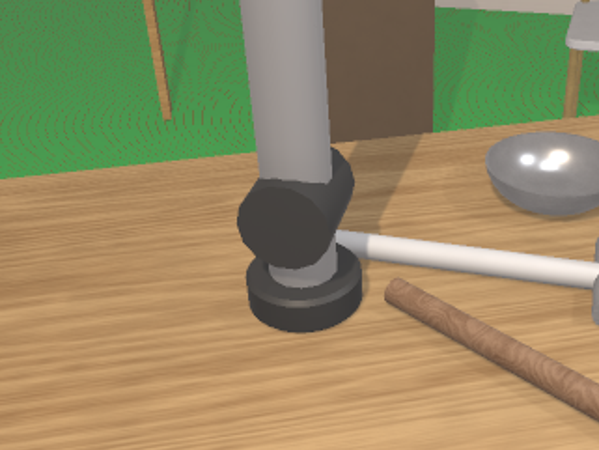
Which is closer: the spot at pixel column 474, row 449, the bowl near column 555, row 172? The spot at pixel column 474, row 449
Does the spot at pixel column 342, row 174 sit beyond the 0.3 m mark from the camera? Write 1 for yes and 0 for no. 1
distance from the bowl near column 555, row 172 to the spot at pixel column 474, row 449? 0.411 m
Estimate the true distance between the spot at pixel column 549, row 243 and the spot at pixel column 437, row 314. 0.182 m
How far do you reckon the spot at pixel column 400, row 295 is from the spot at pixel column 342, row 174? 0.117 m
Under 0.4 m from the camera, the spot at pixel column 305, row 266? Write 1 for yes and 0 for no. 0
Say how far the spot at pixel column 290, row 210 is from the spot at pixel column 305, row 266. 0.053 m
